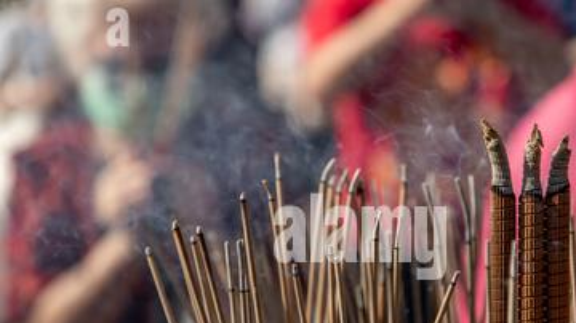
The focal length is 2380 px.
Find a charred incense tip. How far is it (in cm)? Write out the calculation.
Location: (496, 159)
Opposite edges: (485, 120), (506, 192)
Size in pixels = √((506 - 485)² + (192 - 120)²) = 75 px
Actual size ≈ 3.6 cm
Depth = focal length · actual size / size in pixels = 2380 · 3.6 / 75 = 114.2 cm
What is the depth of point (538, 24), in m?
1.522
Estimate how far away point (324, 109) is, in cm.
147.4
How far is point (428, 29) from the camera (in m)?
1.511
